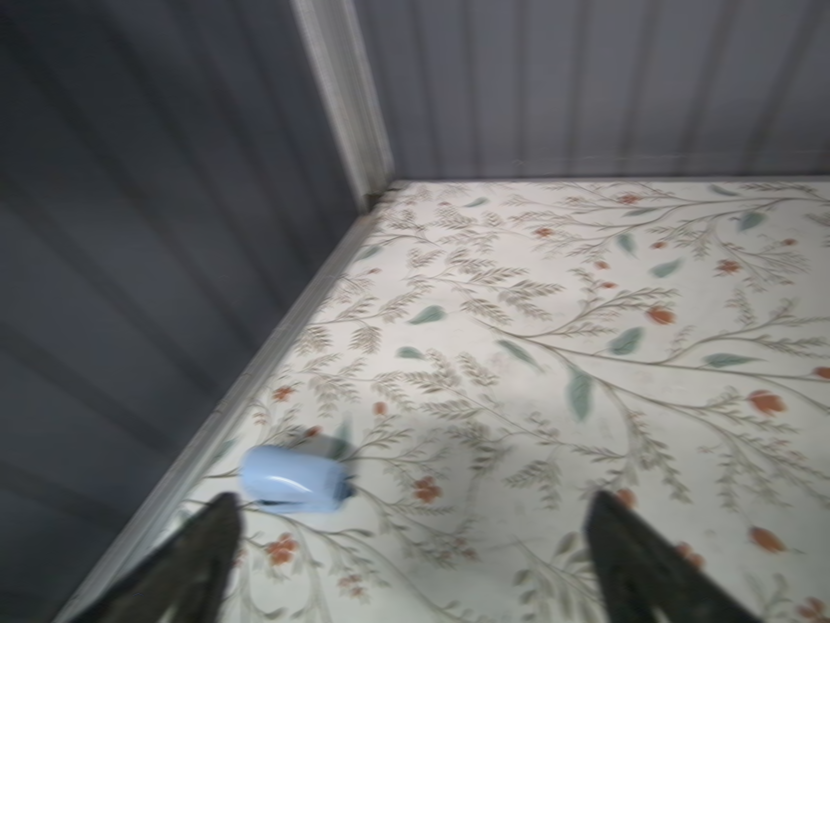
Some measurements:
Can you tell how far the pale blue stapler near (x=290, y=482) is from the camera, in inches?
Looking through the camera, the pale blue stapler near (x=290, y=482) is about 7.8 in away.
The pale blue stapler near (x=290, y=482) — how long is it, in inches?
Physically, the pale blue stapler near (x=290, y=482) is about 2.7 in in length.
